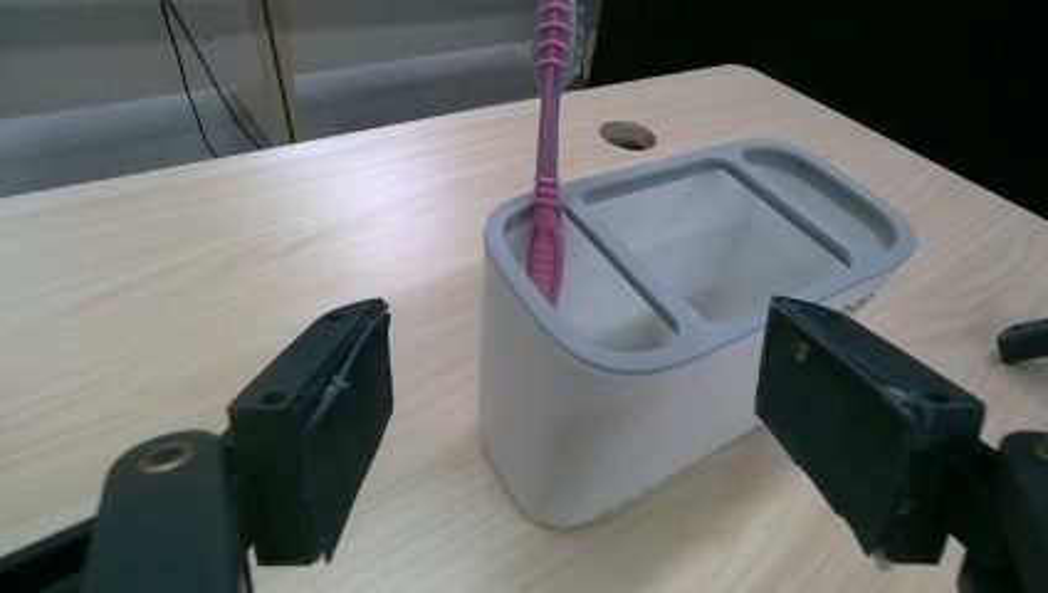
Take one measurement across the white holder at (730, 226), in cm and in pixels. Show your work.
True size ≈ 16.6 cm
Edge pixels: (481, 400), (858, 188)
Size in the image = √((858 − 481)² + (400 − 188)²) = 433 px
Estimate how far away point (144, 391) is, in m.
0.237
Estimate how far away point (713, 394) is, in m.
0.170
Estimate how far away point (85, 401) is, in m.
0.230
